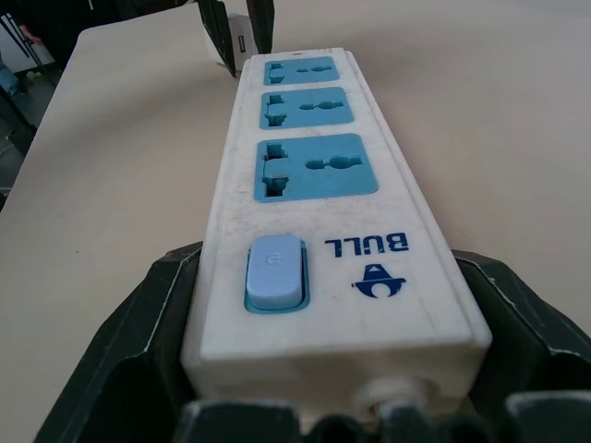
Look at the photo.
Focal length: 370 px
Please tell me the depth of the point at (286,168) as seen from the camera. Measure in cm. Approx. 10.3 cm
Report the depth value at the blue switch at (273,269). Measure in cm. Approx. 6.9 cm
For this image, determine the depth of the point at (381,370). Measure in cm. Approx. 6.3 cm
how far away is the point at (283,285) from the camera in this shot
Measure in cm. Approx. 6.7 cm
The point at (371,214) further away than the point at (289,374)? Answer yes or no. Yes
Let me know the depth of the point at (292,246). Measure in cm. Approx. 7.3 cm
